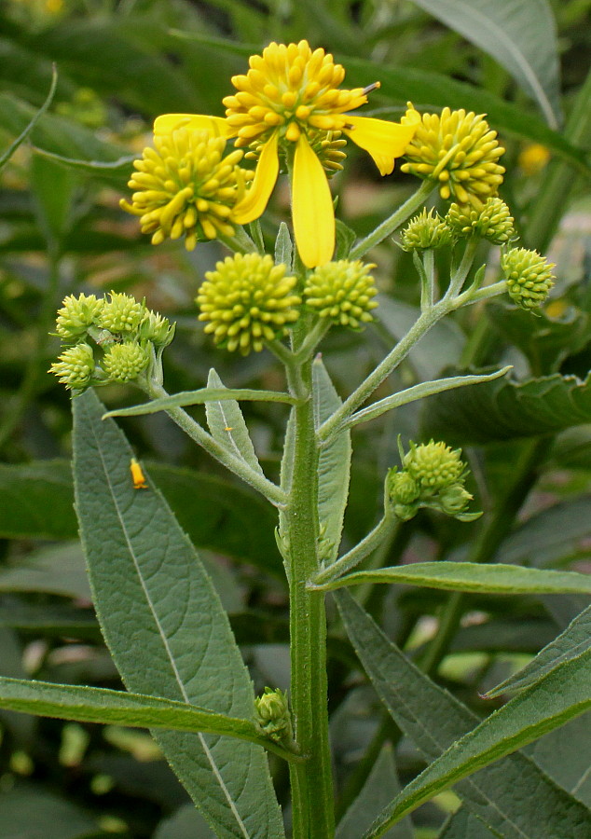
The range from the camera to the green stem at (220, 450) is 5.2 inches.
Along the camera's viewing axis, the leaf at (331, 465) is 5.9 inches out.
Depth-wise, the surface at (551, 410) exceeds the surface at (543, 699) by 1.8 inches.
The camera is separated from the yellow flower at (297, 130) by 5.2 inches.
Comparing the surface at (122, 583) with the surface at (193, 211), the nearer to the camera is the surface at (193, 211).
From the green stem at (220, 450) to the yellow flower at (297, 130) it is 1.4 inches.
